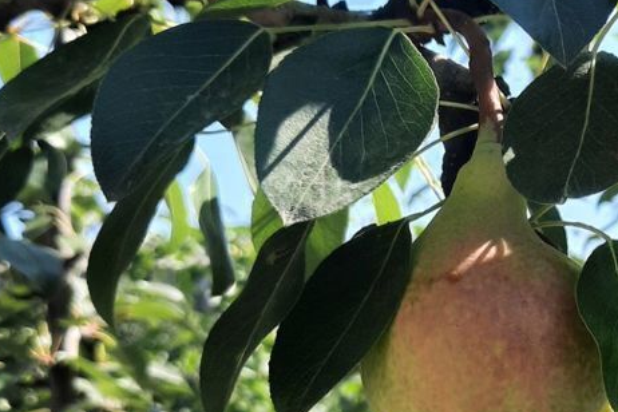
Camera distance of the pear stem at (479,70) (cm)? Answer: About 53.8 centimetres from the camera.
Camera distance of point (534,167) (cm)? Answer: About 47.3 centimetres from the camera.
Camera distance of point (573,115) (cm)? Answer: About 48.0 centimetres from the camera.
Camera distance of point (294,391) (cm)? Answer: About 51.0 centimetres from the camera.
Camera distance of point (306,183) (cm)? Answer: About 45.4 centimetres from the camera.
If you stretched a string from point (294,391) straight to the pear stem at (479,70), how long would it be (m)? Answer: Straight line: 0.106 metres.
